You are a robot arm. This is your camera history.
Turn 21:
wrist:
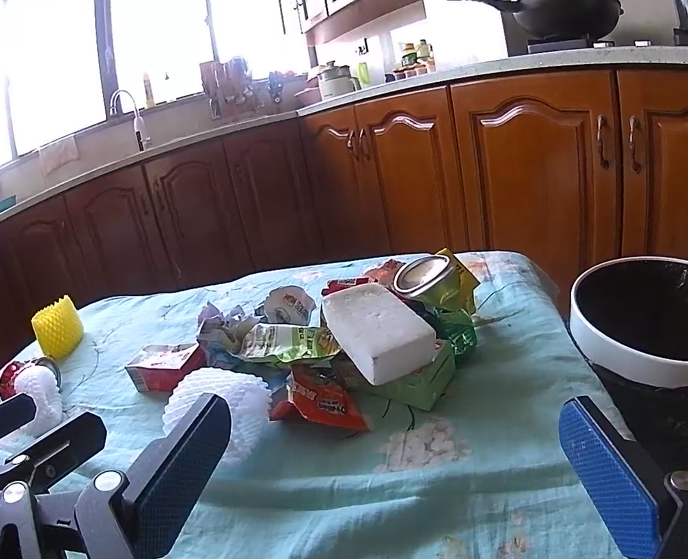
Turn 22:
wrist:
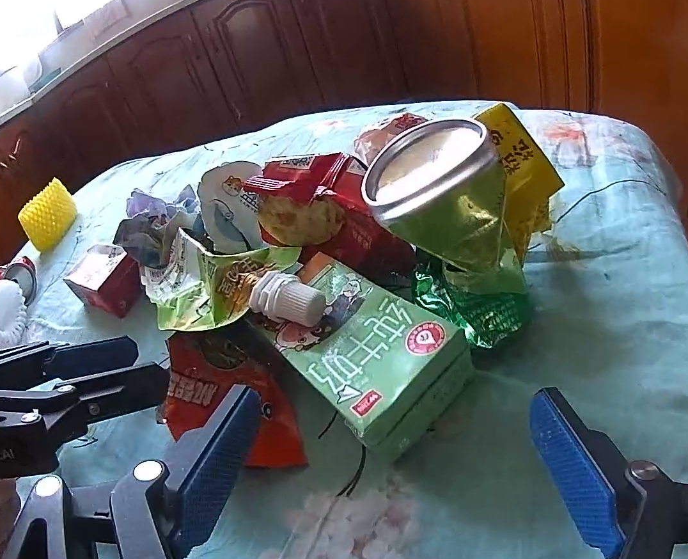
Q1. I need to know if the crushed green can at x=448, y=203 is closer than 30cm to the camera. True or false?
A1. true

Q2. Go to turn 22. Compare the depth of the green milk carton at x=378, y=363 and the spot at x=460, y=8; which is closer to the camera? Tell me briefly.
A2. That would be the green milk carton at x=378, y=363.

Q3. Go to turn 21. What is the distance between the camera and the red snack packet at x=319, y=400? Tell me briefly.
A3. Maybe 28.0cm.

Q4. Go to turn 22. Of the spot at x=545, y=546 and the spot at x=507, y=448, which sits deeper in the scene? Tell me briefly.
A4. Looks like the spot at x=507, y=448.

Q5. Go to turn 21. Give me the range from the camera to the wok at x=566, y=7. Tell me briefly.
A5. Close to 69.6cm.

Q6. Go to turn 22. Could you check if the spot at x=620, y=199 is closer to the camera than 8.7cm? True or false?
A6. false

